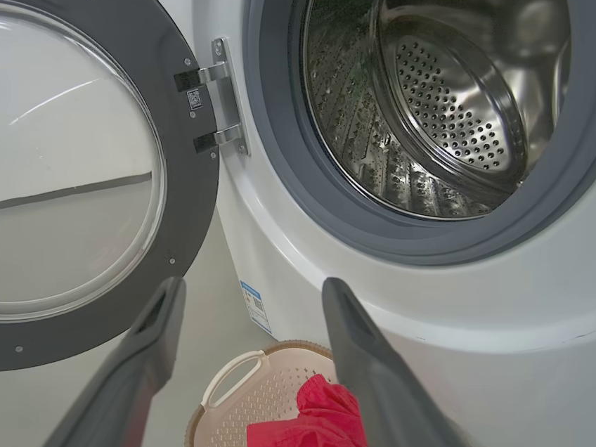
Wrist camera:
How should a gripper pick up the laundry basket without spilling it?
Grip its handle and keep it level
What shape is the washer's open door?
Round
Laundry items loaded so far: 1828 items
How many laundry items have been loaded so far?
So far, 1828 items have been loaded.
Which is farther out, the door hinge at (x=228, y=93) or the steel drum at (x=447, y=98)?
The steel drum.
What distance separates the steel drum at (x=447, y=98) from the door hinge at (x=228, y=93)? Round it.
34 centimeters.
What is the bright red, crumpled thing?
A piece of cloth
